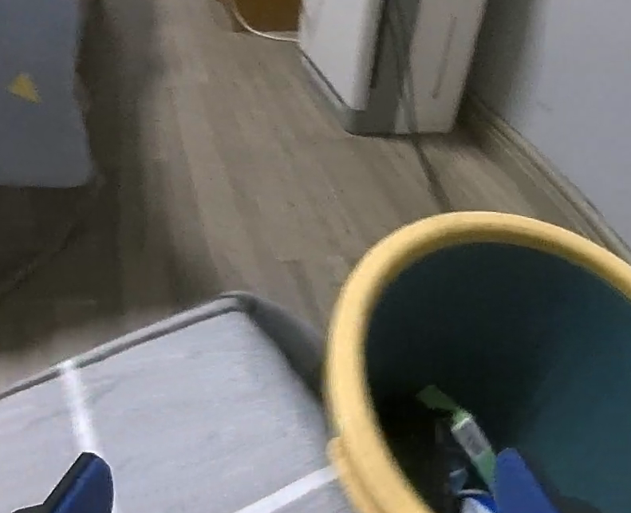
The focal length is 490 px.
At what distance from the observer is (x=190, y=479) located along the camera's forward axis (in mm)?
205

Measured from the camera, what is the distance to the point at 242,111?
952mm

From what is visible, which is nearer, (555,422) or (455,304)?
(455,304)

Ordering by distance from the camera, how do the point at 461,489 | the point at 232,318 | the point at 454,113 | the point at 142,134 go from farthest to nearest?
the point at 454,113
the point at 142,134
the point at 461,489
the point at 232,318

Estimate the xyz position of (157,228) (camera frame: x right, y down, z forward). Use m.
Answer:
(-0.224, -0.043, 0.676)

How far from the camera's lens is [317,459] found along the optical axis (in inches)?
8.50

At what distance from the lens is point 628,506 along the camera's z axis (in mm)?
261

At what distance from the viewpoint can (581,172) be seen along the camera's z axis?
2.381 ft

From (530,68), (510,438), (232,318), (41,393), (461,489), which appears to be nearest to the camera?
(41,393)

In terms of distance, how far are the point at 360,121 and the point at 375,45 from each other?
0.514 ft

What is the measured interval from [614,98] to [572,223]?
8.96 inches

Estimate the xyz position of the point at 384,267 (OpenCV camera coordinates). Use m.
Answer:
(0.039, 0.006, 0.272)

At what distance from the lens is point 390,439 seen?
1.269 ft

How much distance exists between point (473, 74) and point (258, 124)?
460 millimetres

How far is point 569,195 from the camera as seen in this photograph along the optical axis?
74.8 cm

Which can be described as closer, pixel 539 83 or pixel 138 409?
pixel 138 409

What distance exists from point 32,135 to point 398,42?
2.024 feet

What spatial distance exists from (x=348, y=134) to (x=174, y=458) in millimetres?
794

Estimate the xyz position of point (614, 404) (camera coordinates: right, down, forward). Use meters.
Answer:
(0.233, 0.107, 0.315)

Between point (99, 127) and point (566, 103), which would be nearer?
point (566, 103)

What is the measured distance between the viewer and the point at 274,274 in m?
0.632

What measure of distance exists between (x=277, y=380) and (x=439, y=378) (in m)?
0.202

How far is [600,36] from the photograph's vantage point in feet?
2.038
